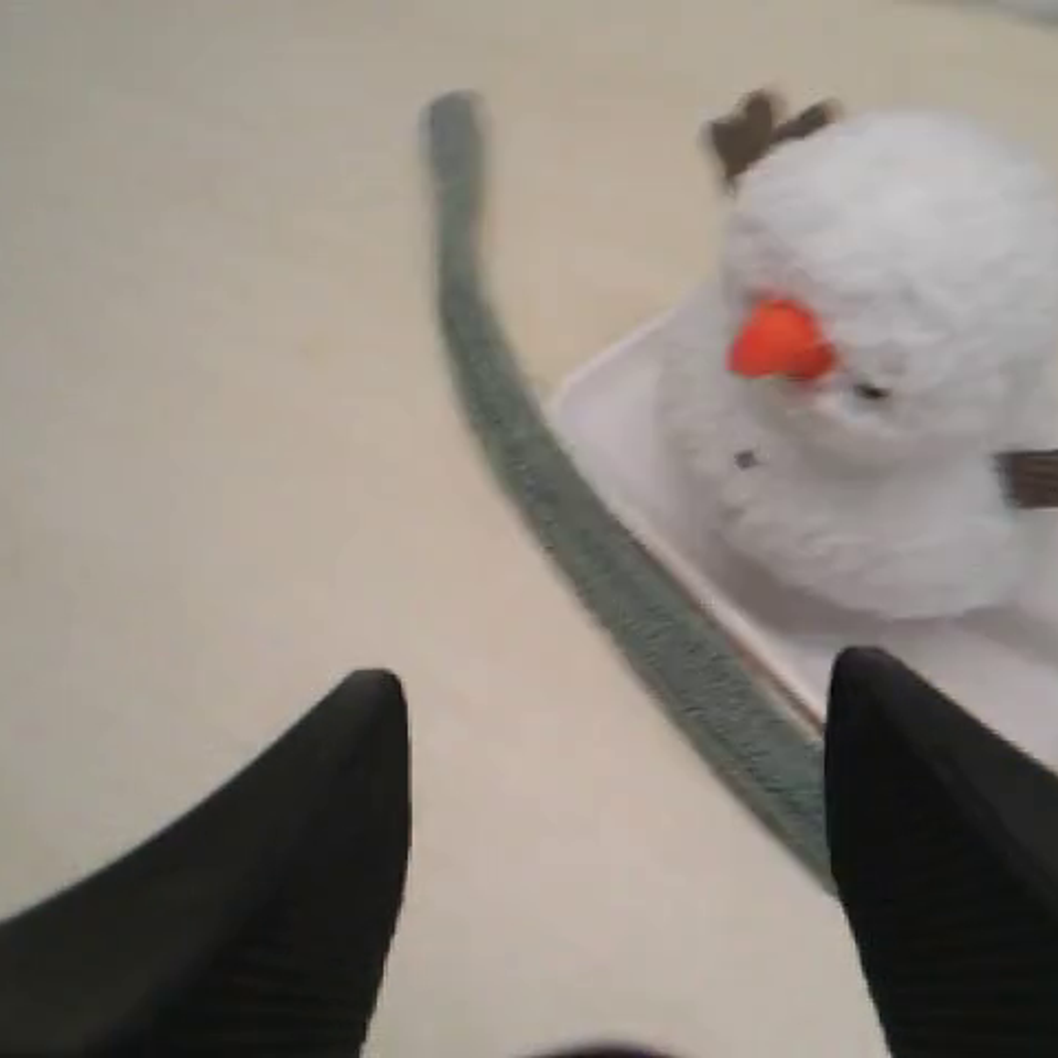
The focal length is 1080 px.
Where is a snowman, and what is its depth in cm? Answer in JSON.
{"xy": [856, 384], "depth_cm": 29.8}
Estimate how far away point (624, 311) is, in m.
0.533
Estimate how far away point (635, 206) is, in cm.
57.4
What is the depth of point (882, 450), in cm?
30.8
